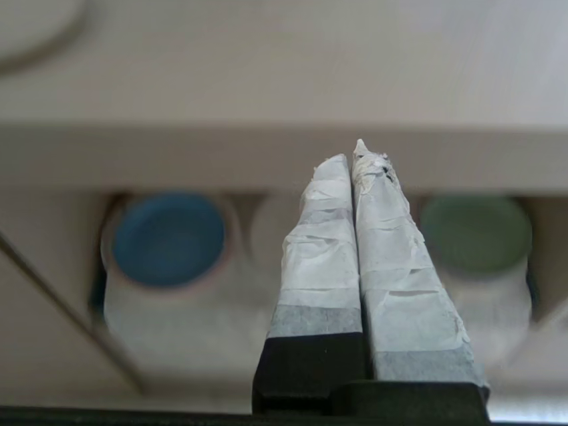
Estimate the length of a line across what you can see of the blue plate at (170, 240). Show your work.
Real span: about 19.2 cm
Endpoints: (113, 240), (224, 240)
Span in the image = 224 - 113 = 111 px
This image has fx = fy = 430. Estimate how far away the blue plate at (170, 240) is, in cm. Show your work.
Distance = focal length * real span / span in the image = 430 * 19.2 / 111 = 74.4 cm
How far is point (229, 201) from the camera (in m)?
0.830
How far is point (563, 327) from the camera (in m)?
0.788
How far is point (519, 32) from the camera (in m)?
0.471
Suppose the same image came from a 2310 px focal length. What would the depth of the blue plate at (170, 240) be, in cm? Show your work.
Distance = focal length * real span / span in the image = 2310 * 19.2 / 111 = 399.6 cm
